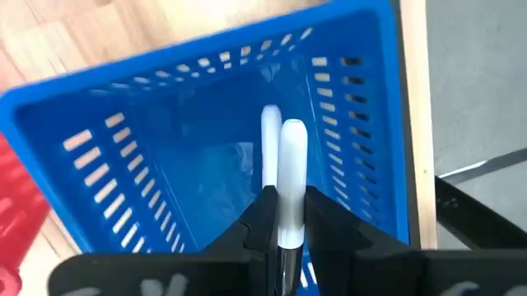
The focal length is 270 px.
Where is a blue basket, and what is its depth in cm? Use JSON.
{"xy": [132, 131], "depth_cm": 12.6}
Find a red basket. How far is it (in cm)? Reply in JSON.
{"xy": [25, 208], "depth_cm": 10.9}
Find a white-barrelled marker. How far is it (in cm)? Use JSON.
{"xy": [272, 115], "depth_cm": 13.2}
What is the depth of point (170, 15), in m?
0.118
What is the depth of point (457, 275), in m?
0.035
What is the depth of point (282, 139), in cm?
9.4
